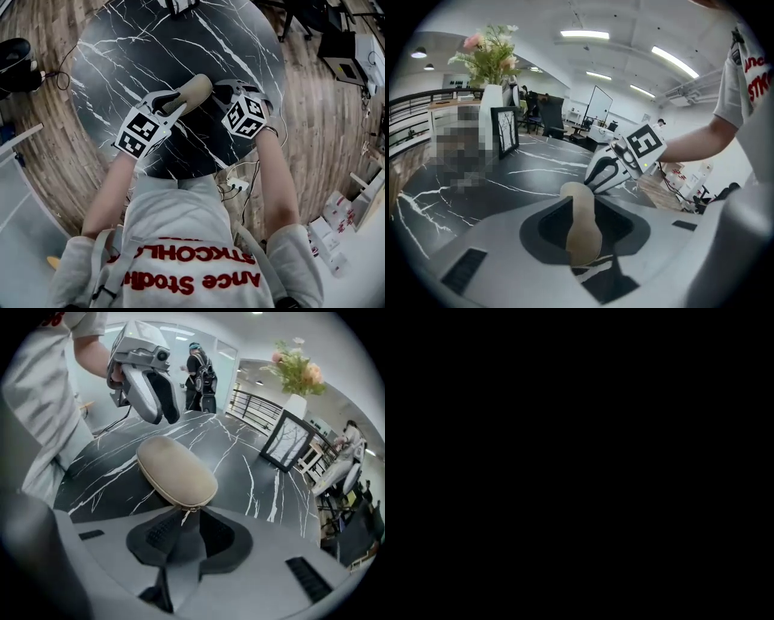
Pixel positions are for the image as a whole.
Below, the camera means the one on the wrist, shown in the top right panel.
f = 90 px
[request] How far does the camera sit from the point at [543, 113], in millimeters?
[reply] Roughly 1150mm
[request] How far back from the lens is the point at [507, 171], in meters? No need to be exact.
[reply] Roughly 0.20m
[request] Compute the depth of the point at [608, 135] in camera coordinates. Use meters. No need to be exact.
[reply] Roughly 1.66m
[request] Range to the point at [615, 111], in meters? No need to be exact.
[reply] Roughly 4.87m
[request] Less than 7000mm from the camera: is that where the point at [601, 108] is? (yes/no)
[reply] Yes
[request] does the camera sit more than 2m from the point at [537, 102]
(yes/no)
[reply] No
